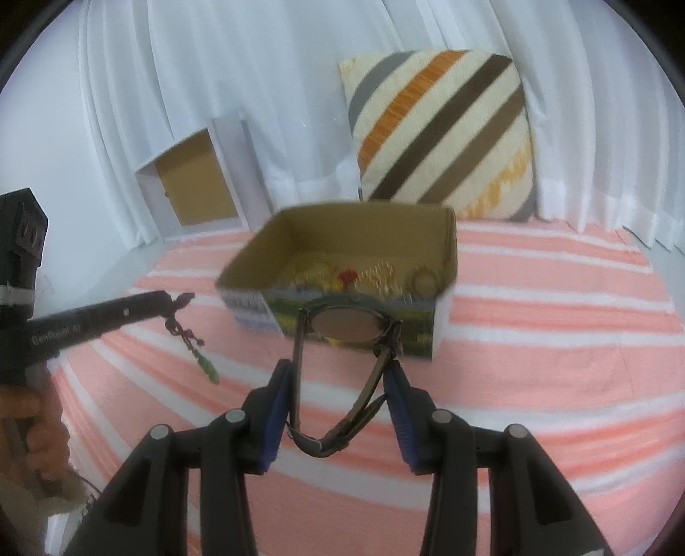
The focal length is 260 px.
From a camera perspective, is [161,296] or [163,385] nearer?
[161,296]

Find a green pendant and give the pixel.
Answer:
[210,369]

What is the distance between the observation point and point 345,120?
19.88 inches

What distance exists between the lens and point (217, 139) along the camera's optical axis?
1.585 ft

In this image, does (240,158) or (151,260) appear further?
(151,260)

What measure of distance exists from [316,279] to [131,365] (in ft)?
1.209

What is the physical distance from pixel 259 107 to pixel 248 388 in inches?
24.82

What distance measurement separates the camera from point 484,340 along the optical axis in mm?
268

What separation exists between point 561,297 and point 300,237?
44.8 cm

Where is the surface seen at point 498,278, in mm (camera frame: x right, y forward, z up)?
(238, 339, 24)

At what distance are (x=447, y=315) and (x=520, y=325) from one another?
11.4 centimetres

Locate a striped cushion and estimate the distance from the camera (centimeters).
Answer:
(441, 132), 39.7 centimeters

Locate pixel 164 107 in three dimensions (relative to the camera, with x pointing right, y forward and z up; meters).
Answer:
(-0.548, 0.528, 0.591)

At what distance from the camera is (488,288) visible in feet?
1.082

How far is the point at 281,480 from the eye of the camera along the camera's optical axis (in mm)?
194

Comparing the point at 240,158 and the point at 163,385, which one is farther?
the point at 240,158

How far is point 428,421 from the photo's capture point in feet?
0.246

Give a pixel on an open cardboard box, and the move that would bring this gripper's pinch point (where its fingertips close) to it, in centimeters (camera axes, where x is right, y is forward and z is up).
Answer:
(364, 231), offset (4.1, 28.5, 13.8)

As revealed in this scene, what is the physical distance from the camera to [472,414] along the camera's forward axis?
20.7cm

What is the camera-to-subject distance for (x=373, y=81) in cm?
39.7
